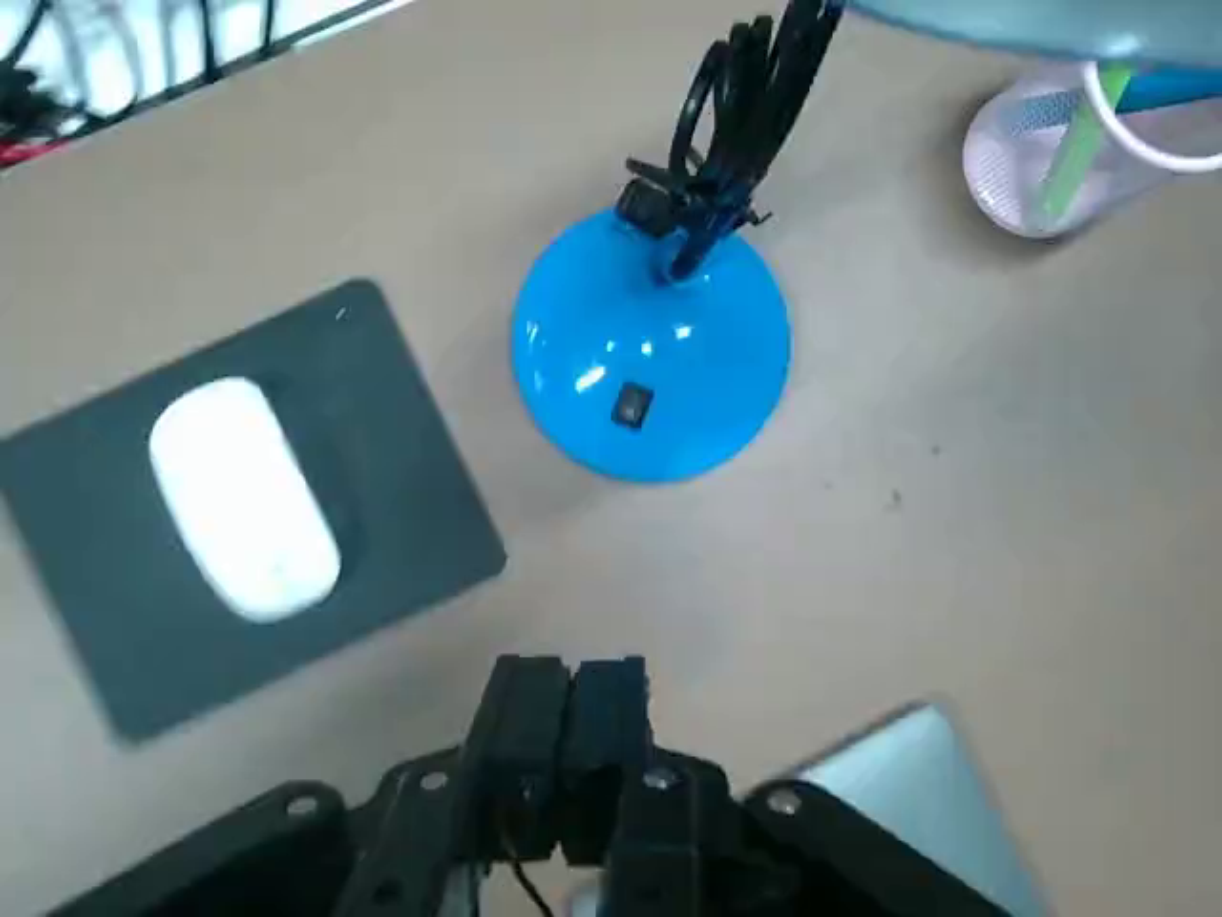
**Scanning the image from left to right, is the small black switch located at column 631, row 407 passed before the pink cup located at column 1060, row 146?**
yes

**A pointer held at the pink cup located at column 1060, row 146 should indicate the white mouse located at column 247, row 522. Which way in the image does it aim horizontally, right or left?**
left

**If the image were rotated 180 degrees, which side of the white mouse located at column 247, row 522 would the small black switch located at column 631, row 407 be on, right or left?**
left

